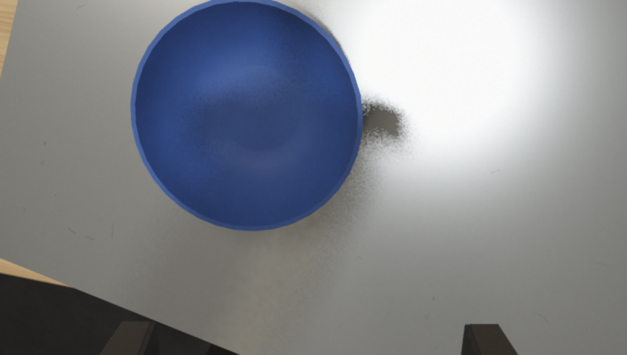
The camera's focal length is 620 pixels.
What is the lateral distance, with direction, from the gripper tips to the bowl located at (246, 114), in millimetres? left: 44 millimetres
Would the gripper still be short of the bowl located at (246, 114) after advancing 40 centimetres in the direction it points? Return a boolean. false
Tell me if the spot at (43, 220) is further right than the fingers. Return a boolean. false
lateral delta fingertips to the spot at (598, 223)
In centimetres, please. right: 19.0 centimetres
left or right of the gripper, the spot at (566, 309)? right
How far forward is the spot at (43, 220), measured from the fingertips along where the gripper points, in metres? 0.295 metres
